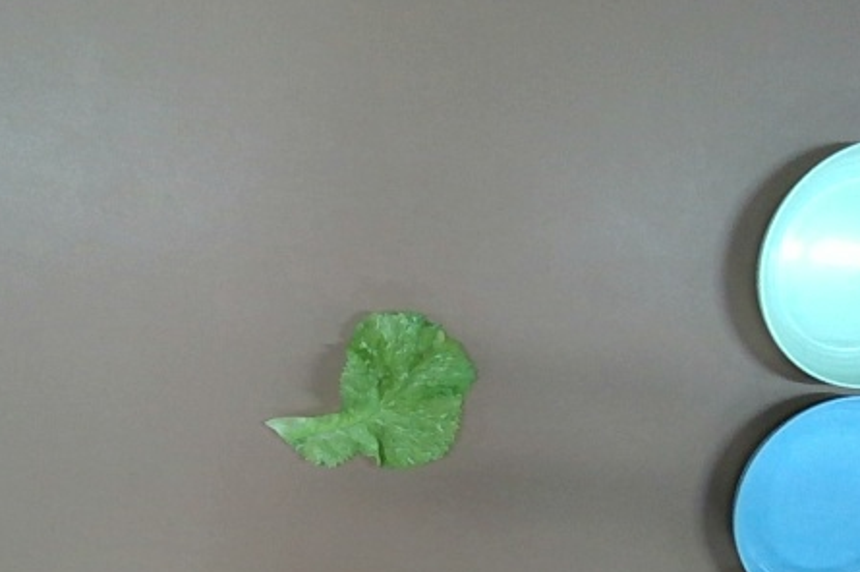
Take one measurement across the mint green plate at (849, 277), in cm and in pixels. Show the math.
Actual size ≈ 19.2 cm
Opposite edges: (849, 147), (849, 387)
Size in pixels = 387 - 147 = 240 px
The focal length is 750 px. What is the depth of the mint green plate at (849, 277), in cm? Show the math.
Distance = focal length × actual size / size in pixels = 750 × 19.2 / 240 = 60.0 cm
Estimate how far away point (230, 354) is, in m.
0.609
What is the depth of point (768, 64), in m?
0.588
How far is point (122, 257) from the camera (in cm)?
59.1
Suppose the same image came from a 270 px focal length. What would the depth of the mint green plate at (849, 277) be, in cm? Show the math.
Distance = focal length × actual size / size in pixels = 270 × 19.2 / 240 = 21.6 cm
